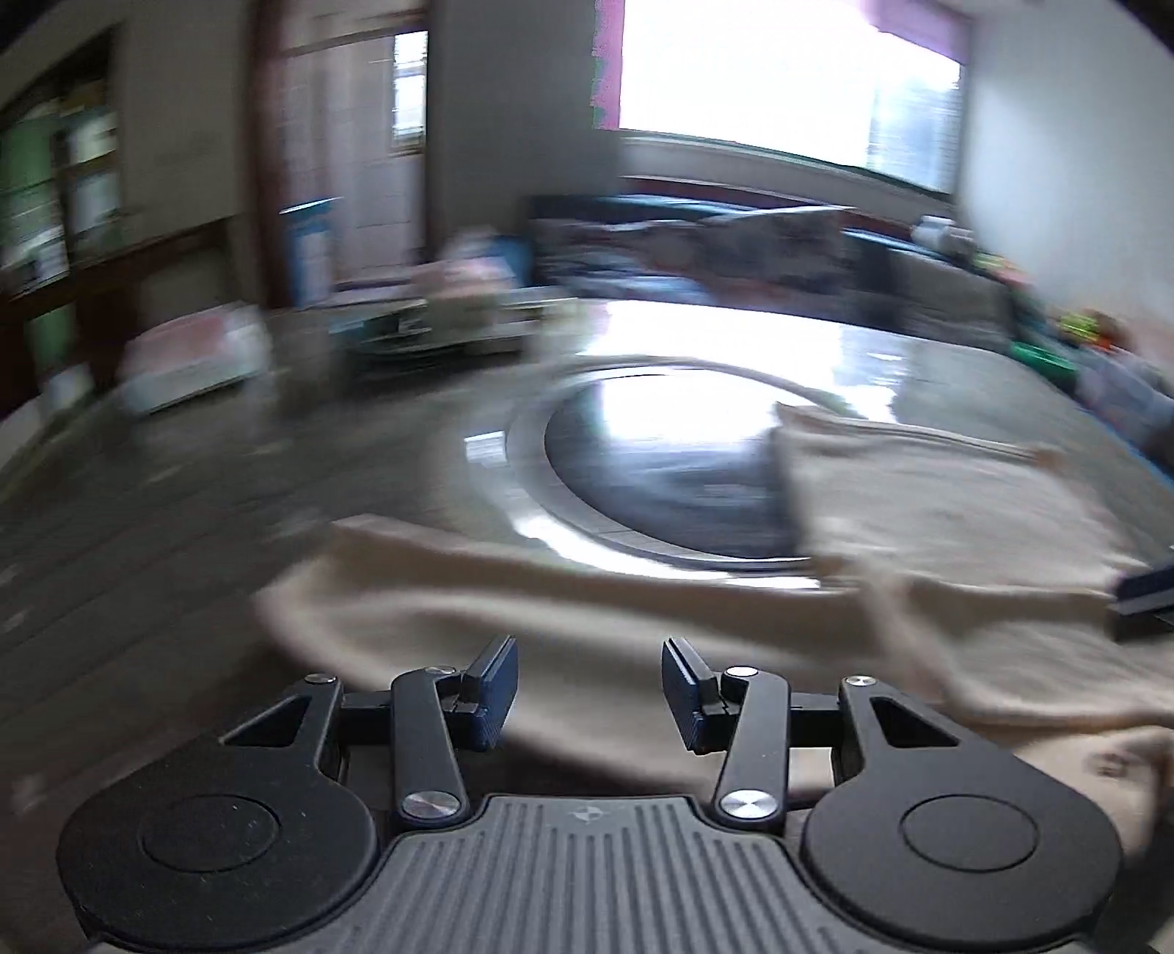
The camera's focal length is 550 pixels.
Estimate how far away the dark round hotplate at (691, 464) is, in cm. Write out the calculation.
Actual size: about 15.0 cm
Edges: (549, 464), (776, 464)
Size in the image = 776 - 549 = 227 px
Depth = focal length * actual size / size in the image = 550 * 15.0 / 227 = 36.3 cm
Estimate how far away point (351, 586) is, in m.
0.238
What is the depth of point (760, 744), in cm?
7.8
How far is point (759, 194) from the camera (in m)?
2.238
